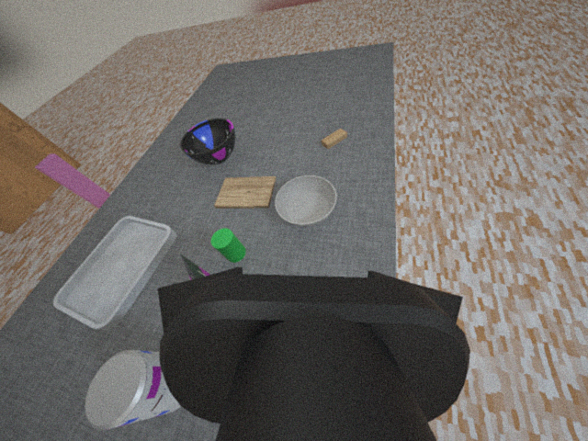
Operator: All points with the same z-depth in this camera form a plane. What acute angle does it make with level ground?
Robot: Roughly 35 degrees
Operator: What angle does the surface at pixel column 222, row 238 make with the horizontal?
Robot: Roughly 0 degrees
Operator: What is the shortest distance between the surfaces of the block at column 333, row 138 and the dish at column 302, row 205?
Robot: Roughly 5.0 inches
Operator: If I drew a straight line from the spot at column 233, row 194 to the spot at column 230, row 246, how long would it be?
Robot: Roughly 7.0 inches
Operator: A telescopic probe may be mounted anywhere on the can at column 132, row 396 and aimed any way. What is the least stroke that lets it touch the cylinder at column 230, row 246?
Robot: Roughly 6.5 inches
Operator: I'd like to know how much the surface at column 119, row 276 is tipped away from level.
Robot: Roughly 0 degrees
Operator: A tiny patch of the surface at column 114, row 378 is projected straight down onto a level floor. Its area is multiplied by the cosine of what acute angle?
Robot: Roughly 0 degrees
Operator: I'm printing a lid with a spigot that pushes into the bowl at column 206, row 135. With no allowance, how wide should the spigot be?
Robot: Roughly 5.4 inches
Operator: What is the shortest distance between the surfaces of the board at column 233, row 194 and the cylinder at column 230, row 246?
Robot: Roughly 3.6 inches
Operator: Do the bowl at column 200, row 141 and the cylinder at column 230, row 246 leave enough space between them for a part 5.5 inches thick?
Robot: Yes
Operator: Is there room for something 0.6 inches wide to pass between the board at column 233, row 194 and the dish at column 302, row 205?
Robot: Yes
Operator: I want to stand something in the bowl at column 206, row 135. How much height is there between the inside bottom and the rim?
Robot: Roughly 2.8 inches
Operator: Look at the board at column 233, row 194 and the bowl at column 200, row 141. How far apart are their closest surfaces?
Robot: Roughly 1.9 inches
